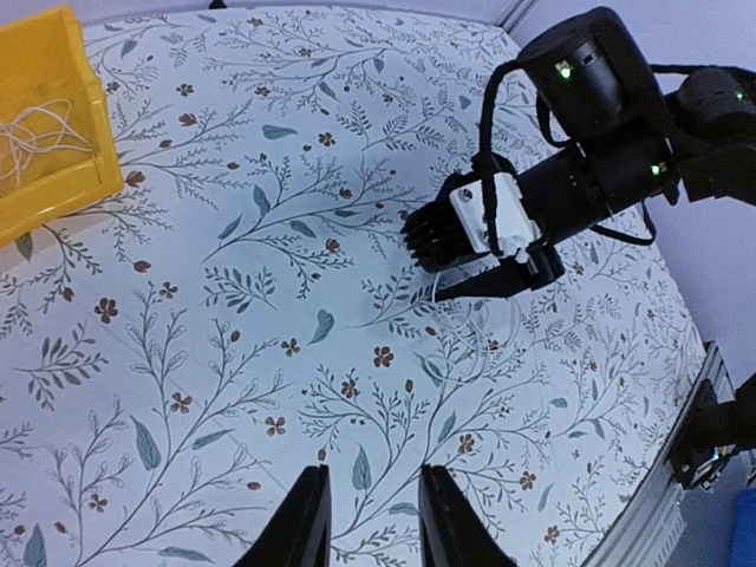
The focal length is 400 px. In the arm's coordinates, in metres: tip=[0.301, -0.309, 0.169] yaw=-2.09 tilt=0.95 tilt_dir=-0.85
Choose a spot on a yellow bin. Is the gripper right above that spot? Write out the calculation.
Yellow bin: at (36, 201)
Where the gripper would land: (268, 461)
Error right in the image ≈ -0.179 m
Error up in the image ≈ 0.132 m
Image right, in the arm's axes = (cos(yaw), sin(yaw)) = (cos(-2.09), sin(-2.09)) = (-0.496, -0.868)
Image up, in the arm's axes = (-sin(yaw), cos(yaw)) = (0.868, -0.496)
Move = error right · image right + error up · image up = -0.179 · (-0.496, -0.868) + 0.132 · (0.868, -0.496) = (0.203, 0.090) m
Target = tip + move = (0.301, -0.309) + (0.203, 0.090) = (0.504, -0.219) m
Distance to move = √(0.203² + 0.090²) = 0.222 m
Lined up (within 0.02 m)? 0.222 ≥ 0.02, so no
